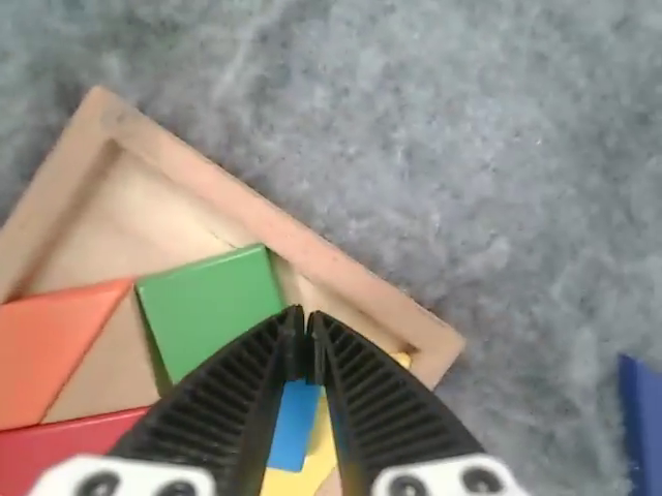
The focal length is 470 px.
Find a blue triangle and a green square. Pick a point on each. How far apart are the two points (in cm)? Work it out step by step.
Blue triangle: at (639, 382), depth ≈ 13.9 cm
Green square: at (201, 304), depth ≈ 12.6 cm
Difference in the image plane ≈ 12.9 cm
Depth difference = 13.9 − 12.6 = 1.3 cm
Distance = √(difference in the image plane² + depth difference²) = √(12.9² + 1.3²) = 13.0 cm
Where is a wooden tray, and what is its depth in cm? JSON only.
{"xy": [122, 202], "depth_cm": 12.8}
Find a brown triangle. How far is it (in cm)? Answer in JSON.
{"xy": [114, 379], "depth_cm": 12.8}
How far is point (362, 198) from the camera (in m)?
0.13
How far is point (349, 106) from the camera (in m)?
0.13
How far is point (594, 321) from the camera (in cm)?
14.3
